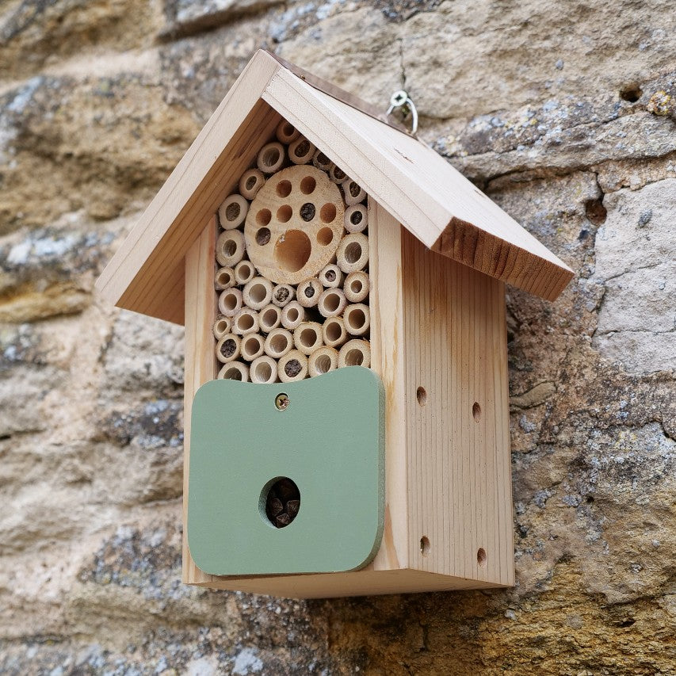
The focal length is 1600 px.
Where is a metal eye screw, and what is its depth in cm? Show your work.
Position in the image: (404, 107)
Edges: (394, 93), (417, 130)
Size in the image = sqrt((417 - 394)**2 + (130 - 93)**2) = 44 px
Physical size ~ 2.1 cm
Distance = focal length * physical size / size in the image = 1600 * 2.1 / 44 = 76.4 cm
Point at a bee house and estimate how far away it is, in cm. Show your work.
Position in the image: (335, 348)
Edges: (272, 55), (383, 590)
Size in the image = sqrt((383 - 272)**2 + (590 - 55)**2) = 546 px
Physical size ~ 22.9 cm
Distance = focal length * physical size / size in the image = 1600 * 22.9 / 546 = 67.1 cm
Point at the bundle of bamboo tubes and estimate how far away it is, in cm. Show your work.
Position in the image: (301, 306)
Edges: (284, 382), (299, 132)
Size in the image = sqrt((299 - 284)**2 + (382 - 132)**2) = 250 px
Physical size ~ 10.7 cm
Distance = focal length * physical size / size in the image = 1600 * 10.7 / 250 = 68.5 cm
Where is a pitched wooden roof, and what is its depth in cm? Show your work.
Position in the image: (354, 154)
Edges: (164, 185), (572, 273)
Size in the image = sqrt((572 - 164)**2 + (273 - 185)**2) = 417 px
Physical size ~ 17.8 cm
Distance = focal length * physical size / size in the image = 1600 * 17.8 / 417 = 68.3 cm
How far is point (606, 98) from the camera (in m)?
0.74
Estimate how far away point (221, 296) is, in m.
0.70
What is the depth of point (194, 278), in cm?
71.1
